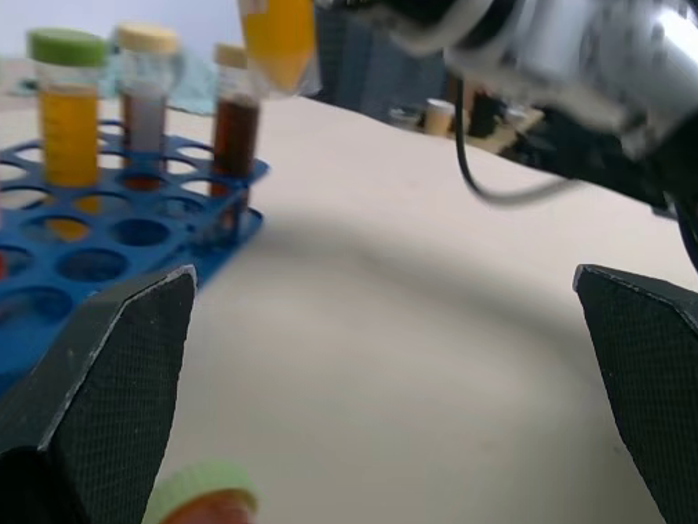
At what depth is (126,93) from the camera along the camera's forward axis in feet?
1.055

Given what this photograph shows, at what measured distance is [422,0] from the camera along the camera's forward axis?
215 millimetres

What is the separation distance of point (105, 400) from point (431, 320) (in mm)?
260

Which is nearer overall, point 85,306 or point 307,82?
point 85,306

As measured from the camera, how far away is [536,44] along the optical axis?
250 mm

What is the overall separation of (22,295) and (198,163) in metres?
0.159

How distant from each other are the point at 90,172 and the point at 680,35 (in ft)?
0.986

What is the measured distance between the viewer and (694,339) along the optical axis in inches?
2.78

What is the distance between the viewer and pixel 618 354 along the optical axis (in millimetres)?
89

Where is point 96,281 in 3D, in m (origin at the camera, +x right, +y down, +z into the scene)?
(-0.110, 0.008, 0.233)

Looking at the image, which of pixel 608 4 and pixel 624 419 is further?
pixel 608 4

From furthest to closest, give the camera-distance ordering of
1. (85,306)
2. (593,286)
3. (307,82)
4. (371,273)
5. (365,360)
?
(371,273)
(365,360)
(307,82)
(593,286)
(85,306)

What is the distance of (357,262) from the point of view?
361 mm

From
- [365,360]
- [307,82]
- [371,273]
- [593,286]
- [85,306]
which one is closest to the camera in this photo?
[85,306]

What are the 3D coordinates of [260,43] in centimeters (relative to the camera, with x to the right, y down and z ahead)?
(-3.3, -8.2, 20.1)

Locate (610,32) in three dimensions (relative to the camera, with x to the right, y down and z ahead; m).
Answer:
(0.122, -0.107, 0.251)

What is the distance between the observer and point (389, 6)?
217 millimetres

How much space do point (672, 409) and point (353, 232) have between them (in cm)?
32.8

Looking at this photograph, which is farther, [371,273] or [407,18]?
[371,273]

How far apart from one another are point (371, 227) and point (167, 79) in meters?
0.174

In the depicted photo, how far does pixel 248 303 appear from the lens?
29.7cm

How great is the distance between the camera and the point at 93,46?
0.830ft

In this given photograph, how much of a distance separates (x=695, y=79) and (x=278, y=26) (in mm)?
195
